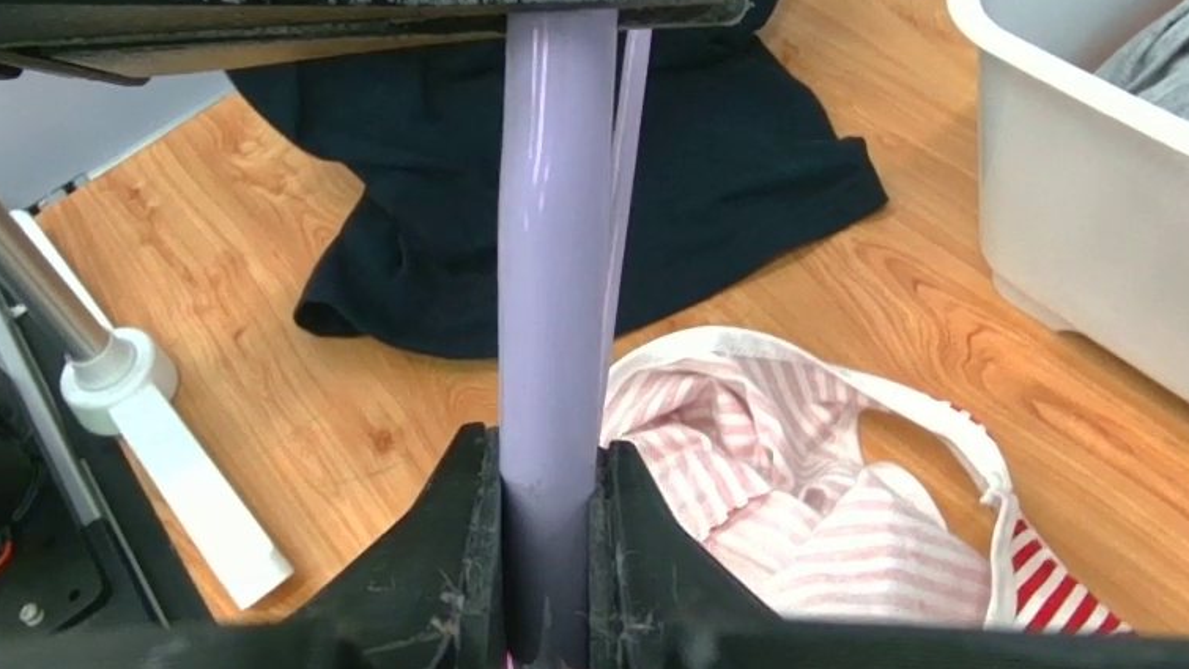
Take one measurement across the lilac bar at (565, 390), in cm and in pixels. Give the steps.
Actual size: about 1.2 cm
Endpoints: (499, 389), (603, 392)
Apparent size = sqrt((603 - 499)^2 + (392 - 389)^2) = 104 px
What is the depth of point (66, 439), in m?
0.583
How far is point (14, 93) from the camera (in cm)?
71.7
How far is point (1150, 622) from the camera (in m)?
0.400
